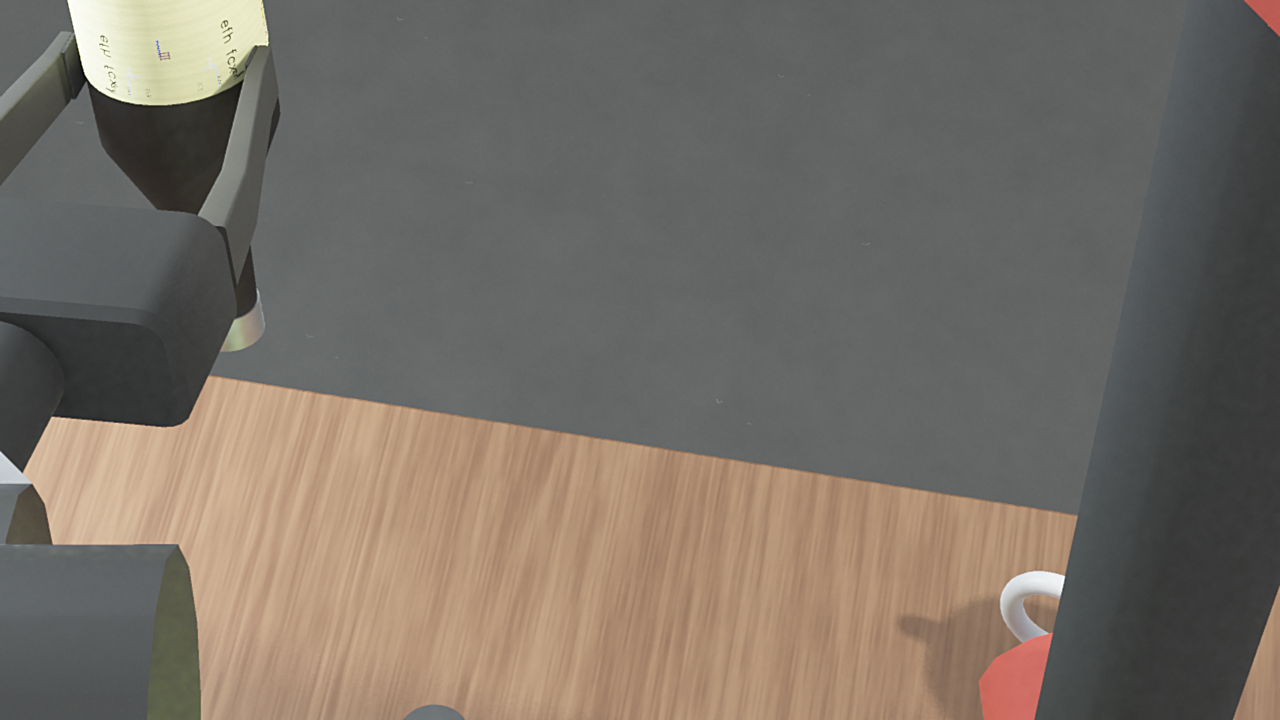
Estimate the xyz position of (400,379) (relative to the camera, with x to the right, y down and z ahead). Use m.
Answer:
(-0.176, 0.014, 2.100)

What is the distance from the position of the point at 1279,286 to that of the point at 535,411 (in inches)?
53.12

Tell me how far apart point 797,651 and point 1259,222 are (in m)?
0.580

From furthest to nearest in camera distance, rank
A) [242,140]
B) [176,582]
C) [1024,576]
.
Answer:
1. [1024,576]
2. [242,140]
3. [176,582]

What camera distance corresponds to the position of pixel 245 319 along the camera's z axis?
125.4cm

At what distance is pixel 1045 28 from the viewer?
2.291m

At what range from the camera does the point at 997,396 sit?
2102 millimetres

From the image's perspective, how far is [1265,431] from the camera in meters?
0.824

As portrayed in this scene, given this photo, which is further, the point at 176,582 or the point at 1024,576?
the point at 1024,576

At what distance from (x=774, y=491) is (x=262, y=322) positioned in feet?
0.826

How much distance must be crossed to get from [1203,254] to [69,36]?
0.564 meters

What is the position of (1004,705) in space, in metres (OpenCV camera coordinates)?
(0.142, 0.135, 1.115)

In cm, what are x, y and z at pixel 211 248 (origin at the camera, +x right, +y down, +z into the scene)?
(-15.6, -4.1, 104.2)

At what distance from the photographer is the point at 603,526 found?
4.338ft

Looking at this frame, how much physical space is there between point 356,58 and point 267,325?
259 millimetres

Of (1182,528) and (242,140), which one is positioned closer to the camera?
(1182,528)

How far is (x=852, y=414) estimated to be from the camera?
2091 millimetres

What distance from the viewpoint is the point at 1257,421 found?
820 millimetres

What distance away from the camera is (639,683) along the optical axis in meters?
1.279

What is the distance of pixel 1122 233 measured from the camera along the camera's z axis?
7.165 feet

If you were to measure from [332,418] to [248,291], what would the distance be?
120 millimetres

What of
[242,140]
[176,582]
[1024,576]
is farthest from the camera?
[1024,576]
